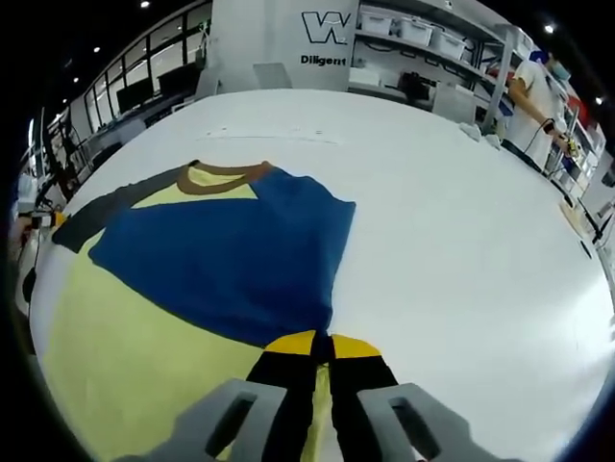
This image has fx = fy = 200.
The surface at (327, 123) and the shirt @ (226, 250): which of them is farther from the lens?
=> the surface at (327, 123)
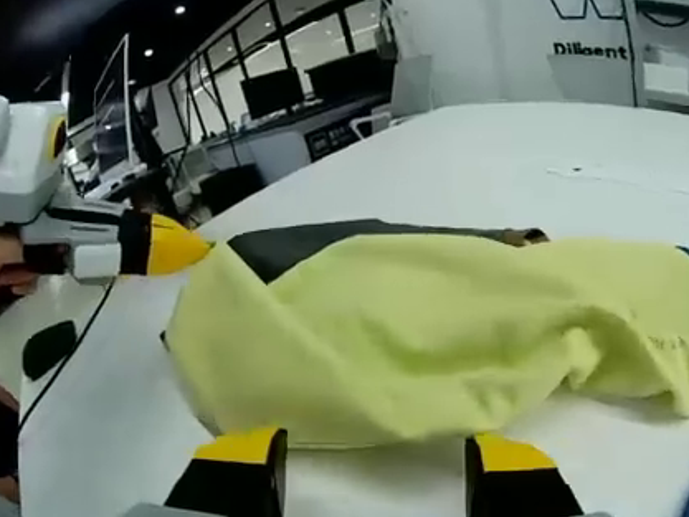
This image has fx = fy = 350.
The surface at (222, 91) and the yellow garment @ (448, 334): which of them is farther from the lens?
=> the surface at (222, 91)
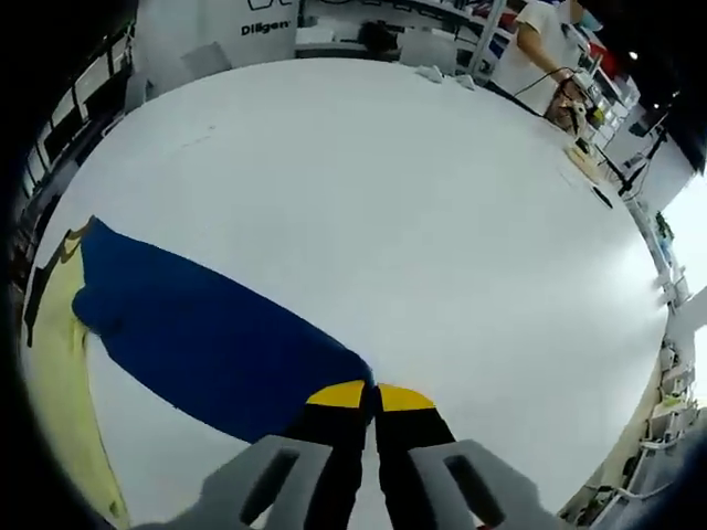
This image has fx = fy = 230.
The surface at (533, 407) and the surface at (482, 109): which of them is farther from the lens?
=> the surface at (482, 109)
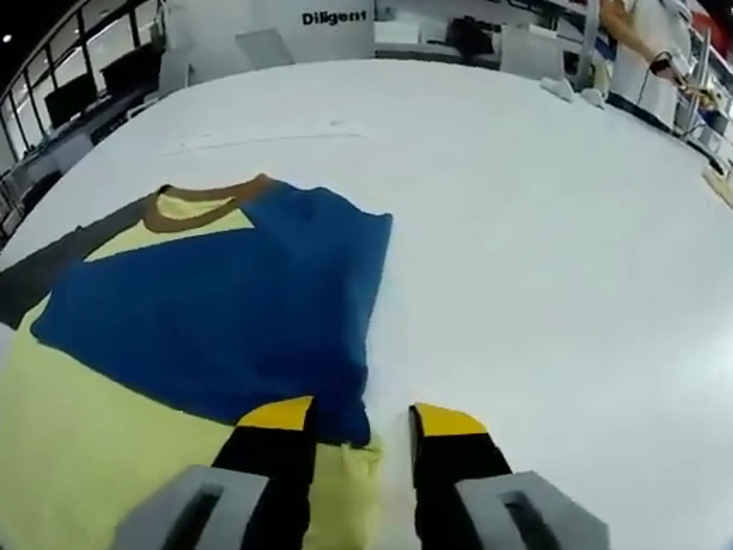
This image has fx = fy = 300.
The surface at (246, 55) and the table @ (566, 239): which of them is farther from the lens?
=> the surface at (246, 55)
